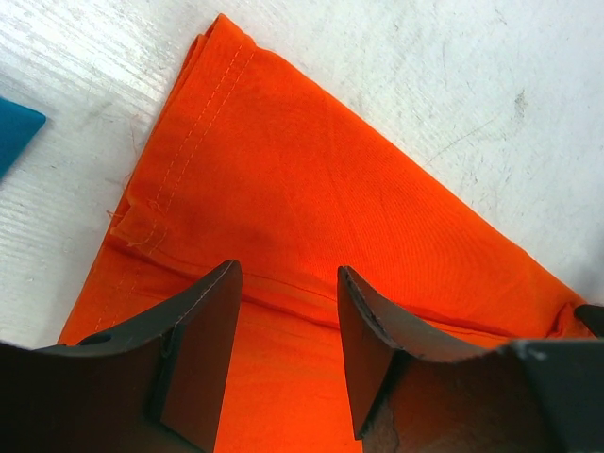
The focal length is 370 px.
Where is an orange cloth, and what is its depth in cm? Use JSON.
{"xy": [259, 172], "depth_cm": 18.6}
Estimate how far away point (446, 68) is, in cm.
23.2
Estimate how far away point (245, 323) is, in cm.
20.5
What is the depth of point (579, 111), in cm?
31.3
